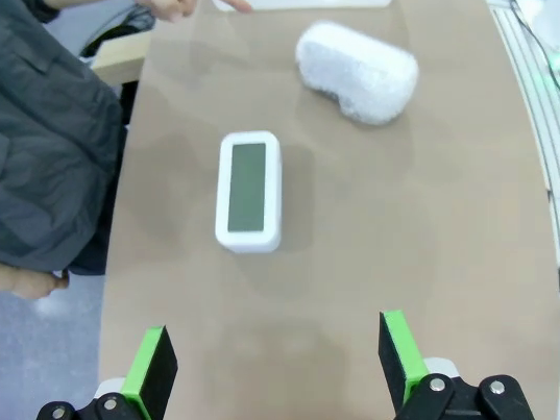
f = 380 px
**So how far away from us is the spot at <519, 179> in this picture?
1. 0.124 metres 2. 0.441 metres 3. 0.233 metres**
2

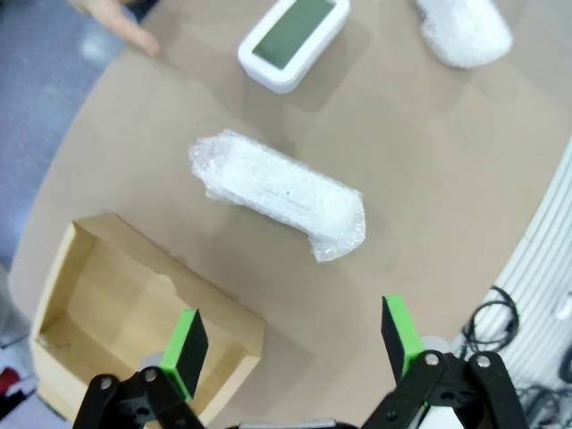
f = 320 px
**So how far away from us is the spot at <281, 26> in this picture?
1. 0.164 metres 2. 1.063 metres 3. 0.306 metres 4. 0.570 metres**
3

